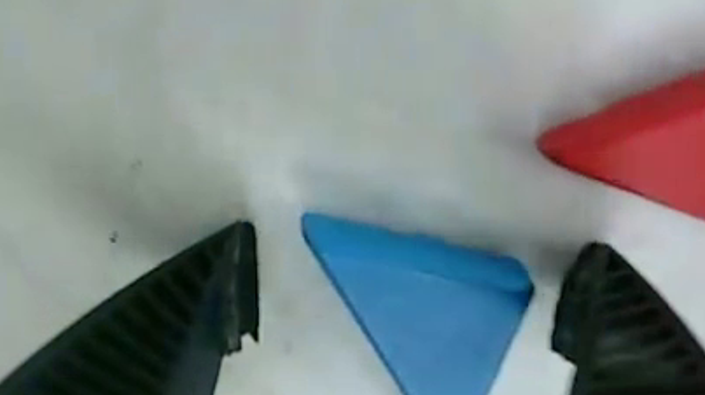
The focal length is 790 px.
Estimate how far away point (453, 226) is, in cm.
12.4
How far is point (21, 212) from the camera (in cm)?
12.4
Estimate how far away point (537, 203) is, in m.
0.121
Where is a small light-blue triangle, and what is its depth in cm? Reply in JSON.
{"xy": [425, 310], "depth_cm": 12.1}
